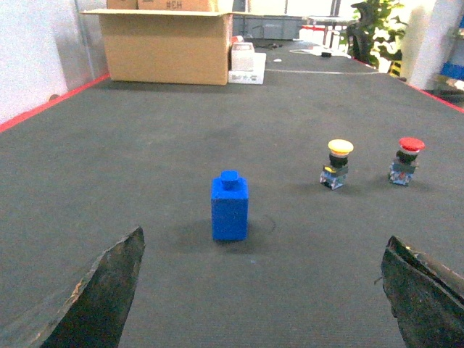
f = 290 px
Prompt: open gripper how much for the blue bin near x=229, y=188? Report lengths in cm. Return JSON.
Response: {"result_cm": 4.5}

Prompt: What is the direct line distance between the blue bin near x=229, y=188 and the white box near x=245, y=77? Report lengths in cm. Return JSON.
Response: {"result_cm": 90.4}

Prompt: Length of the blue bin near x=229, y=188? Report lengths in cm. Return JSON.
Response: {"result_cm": 9.6}

